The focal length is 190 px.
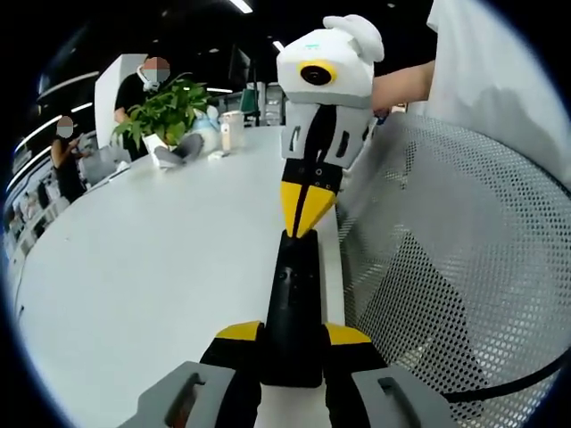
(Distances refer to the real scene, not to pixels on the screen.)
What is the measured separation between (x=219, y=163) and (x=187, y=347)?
47.5 cm

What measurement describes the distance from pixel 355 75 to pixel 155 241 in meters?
0.28

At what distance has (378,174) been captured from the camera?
0.727 ft

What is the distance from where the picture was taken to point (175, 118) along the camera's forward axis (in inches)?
17.37

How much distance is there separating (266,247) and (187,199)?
0.667 ft

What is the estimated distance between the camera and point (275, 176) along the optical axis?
1.219ft

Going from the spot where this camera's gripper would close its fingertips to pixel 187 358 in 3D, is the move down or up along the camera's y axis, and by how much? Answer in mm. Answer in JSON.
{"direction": "down", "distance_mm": 43}

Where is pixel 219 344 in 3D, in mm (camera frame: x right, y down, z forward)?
(-38, 58, 76)

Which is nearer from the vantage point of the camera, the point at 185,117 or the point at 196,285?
the point at 196,285

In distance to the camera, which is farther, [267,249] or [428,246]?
[267,249]

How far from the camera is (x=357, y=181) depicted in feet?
0.84

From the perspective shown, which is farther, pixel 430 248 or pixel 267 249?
pixel 267 249

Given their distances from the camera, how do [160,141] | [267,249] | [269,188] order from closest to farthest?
[267,249] < [269,188] < [160,141]

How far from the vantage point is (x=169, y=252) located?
0.609 feet

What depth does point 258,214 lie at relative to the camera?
25.2cm

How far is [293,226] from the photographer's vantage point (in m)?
0.17

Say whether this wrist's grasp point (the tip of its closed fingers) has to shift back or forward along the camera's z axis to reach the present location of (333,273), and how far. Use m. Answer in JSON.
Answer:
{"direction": "forward", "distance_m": 0.043}

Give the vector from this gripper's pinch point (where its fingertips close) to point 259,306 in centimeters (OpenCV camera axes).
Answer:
(-2.6, 1.1, 1.6)

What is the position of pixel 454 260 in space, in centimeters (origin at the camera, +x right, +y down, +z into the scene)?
(13.9, 2.7, 11.9)

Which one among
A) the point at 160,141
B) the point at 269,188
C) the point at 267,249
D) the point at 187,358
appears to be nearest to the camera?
the point at 187,358

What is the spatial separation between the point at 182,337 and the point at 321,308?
0.374ft

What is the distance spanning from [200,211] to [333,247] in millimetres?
200

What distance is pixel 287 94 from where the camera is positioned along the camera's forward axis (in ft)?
0.46

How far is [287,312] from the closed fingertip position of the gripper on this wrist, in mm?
12

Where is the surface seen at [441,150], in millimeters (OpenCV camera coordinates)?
(144, -78, 132)

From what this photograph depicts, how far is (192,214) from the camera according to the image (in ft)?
0.83

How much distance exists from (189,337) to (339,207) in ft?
0.83
